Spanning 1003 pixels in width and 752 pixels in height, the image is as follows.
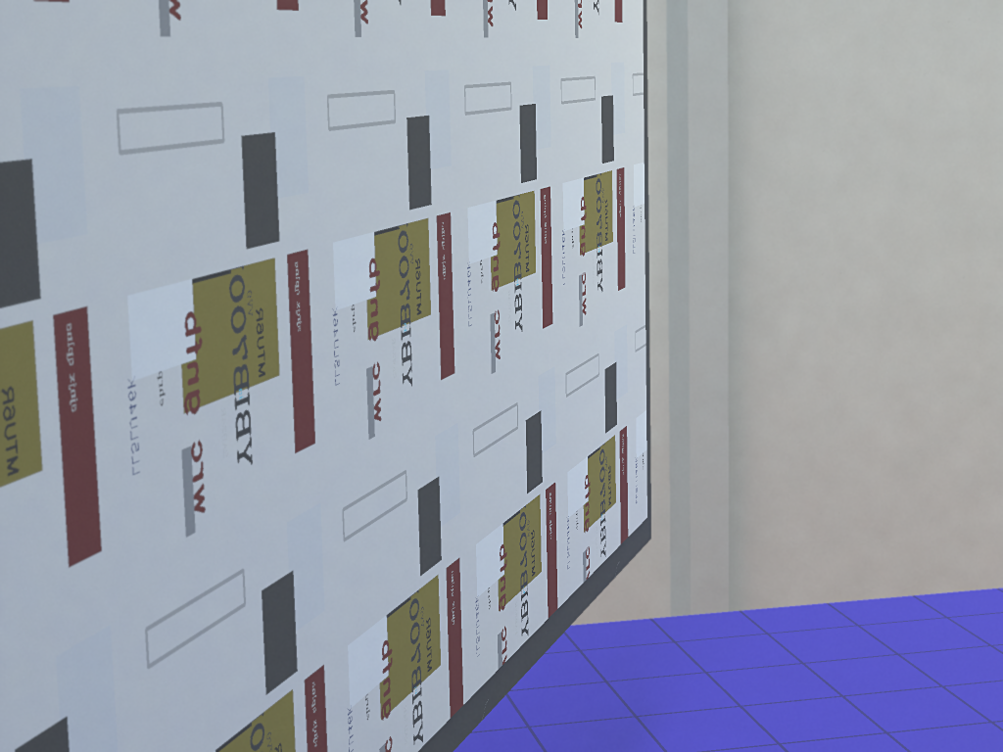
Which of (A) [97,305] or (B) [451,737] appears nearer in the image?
(A) [97,305]

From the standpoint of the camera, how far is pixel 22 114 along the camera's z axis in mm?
312

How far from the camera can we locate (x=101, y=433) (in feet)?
1.117

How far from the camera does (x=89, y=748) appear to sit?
0.340m

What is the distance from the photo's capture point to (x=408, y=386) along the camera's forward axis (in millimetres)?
490

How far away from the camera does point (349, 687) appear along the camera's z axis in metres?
0.457

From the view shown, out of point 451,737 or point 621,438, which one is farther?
point 621,438

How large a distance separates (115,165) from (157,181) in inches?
0.63

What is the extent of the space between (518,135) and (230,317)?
0.204m

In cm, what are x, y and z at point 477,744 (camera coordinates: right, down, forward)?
(-1.0, 15.5, 79.4)

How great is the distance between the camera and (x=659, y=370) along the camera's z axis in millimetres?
2996

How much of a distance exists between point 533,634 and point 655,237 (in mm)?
2386

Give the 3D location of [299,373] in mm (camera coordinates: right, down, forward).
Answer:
(-45, -1, 423)

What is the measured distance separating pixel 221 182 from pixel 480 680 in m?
0.220

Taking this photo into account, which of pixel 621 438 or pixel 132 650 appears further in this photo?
pixel 621 438

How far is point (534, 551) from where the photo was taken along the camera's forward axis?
604 mm

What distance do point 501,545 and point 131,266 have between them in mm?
243

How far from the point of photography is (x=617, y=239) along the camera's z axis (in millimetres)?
694

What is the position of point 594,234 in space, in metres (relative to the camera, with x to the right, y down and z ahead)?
(0.032, -0.050, 0.662)

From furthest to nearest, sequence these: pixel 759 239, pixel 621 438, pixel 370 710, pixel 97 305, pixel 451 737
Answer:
pixel 759 239, pixel 621 438, pixel 451 737, pixel 370 710, pixel 97 305

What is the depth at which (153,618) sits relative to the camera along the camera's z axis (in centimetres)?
36.1

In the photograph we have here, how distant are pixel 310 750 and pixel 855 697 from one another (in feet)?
1.498

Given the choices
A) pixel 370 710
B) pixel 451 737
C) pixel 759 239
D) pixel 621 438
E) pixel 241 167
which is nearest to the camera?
pixel 241 167
